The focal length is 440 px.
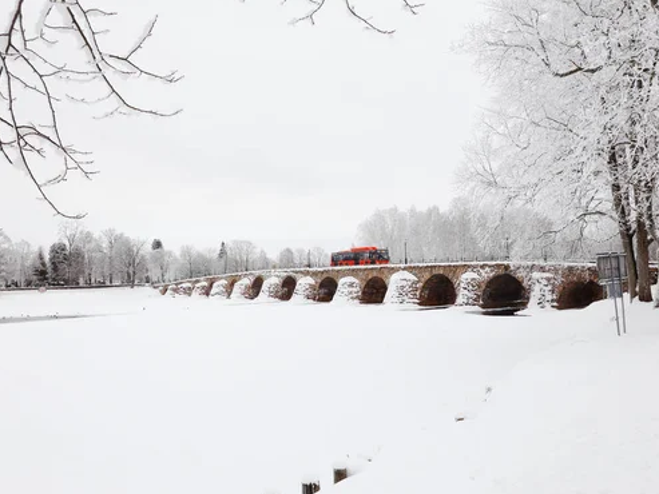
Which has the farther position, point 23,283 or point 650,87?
point 23,283

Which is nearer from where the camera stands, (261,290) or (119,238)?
(261,290)

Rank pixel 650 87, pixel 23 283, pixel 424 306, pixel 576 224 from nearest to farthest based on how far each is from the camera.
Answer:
pixel 650 87, pixel 576 224, pixel 424 306, pixel 23 283

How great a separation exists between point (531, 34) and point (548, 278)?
18780 millimetres

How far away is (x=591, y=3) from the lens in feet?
29.2

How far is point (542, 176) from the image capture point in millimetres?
10744

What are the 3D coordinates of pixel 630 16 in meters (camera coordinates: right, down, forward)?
(5.71, -4.37, 8.26)

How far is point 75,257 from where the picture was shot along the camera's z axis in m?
69.4

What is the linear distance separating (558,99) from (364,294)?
2513 centimetres

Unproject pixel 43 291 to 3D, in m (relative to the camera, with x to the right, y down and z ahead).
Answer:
(-34.84, 5.51, 53.70)

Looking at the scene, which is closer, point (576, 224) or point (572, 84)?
point (572, 84)

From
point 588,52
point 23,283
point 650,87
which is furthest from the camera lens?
point 23,283

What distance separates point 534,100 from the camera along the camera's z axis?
37.3 feet

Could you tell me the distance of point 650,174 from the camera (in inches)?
354

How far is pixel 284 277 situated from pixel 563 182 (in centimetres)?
3241

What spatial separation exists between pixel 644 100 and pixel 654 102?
471 mm

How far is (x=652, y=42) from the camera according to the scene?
24.1ft

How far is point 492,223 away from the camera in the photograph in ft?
51.0

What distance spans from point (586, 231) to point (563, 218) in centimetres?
631

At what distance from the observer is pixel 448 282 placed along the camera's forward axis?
3483cm

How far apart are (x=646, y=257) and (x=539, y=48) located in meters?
7.84

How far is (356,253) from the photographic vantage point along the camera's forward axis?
41.8 metres

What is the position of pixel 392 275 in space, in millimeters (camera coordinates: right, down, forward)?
(4678, 2155, 32222)
